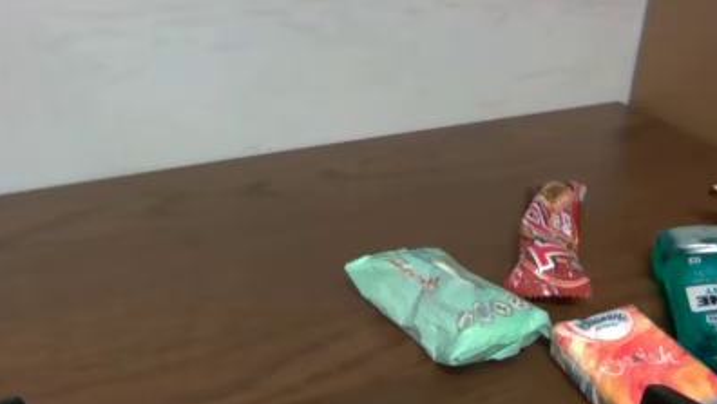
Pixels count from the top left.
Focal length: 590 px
depth to the spot at (475, 202)	50.3 cm
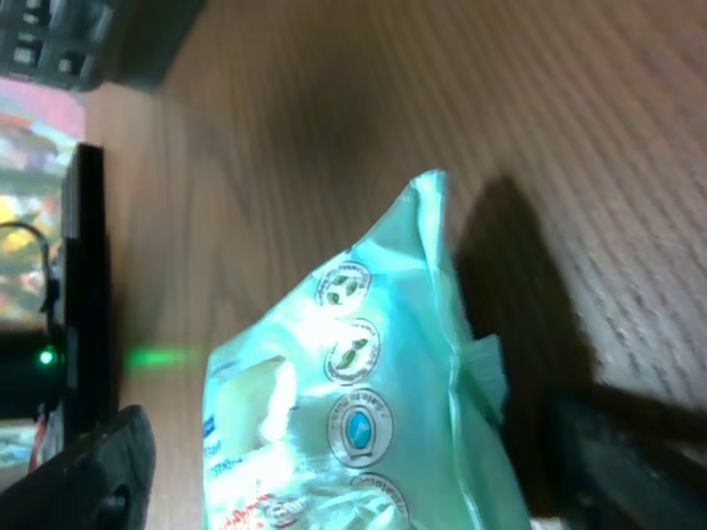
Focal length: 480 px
depth to the spot at (59, 112)	79.1 cm
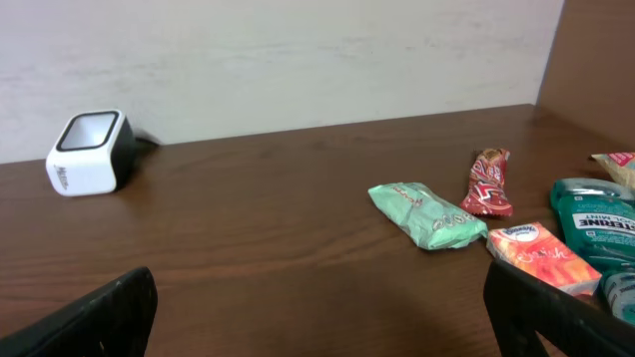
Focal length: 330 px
depth to the spot at (318, 199)	41.2 cm
